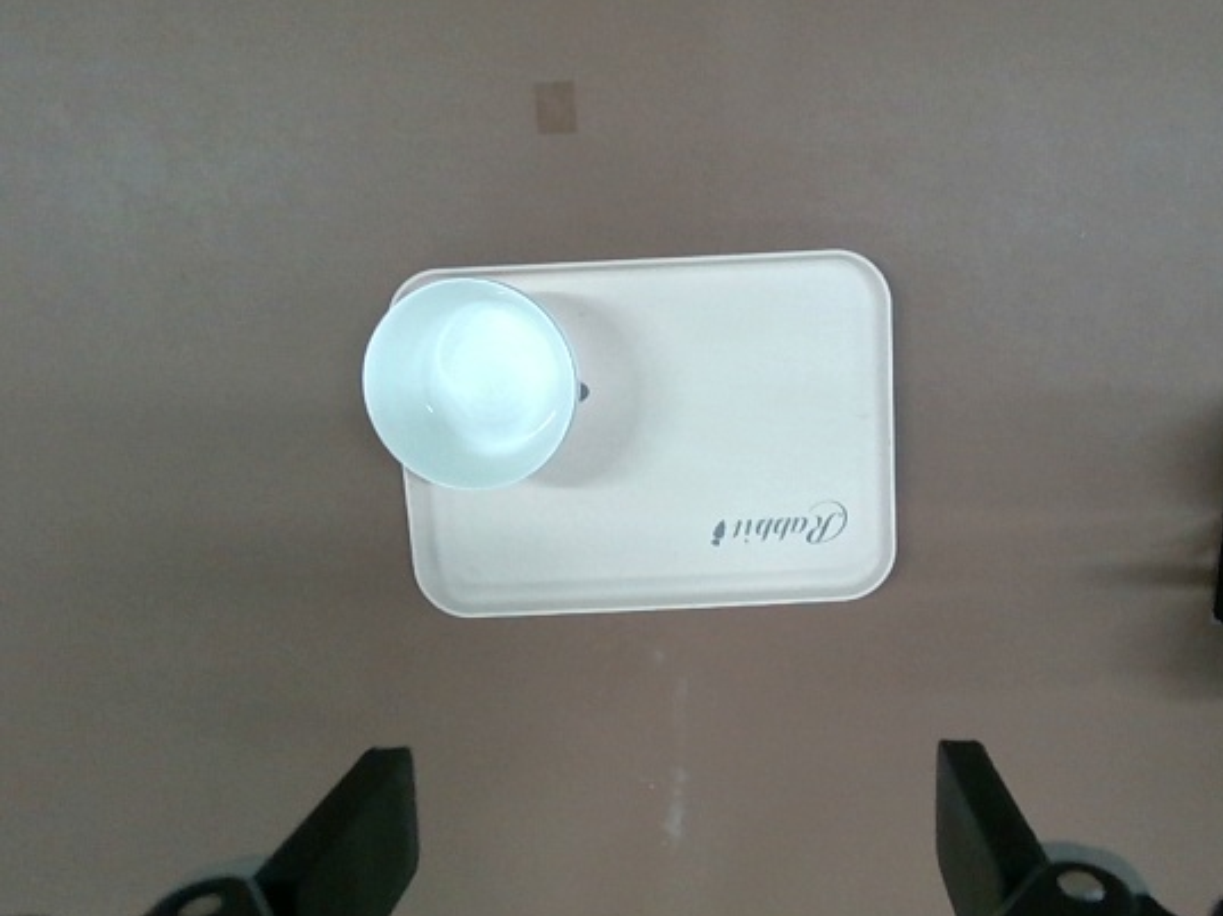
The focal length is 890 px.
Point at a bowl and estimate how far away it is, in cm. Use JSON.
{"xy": [468, 381], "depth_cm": 53.8}
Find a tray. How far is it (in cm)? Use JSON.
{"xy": [732, 443], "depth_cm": 55.9}
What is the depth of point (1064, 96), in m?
0.53
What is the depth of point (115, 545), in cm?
57.0
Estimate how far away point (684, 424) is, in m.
0.56
